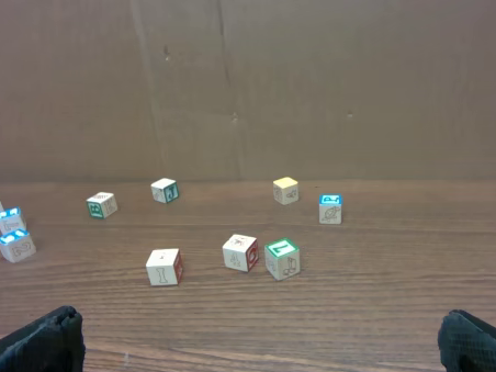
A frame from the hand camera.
[INFO] the whitish printed cube at [165, 263] distance from fingertips (centimeters): 31.8
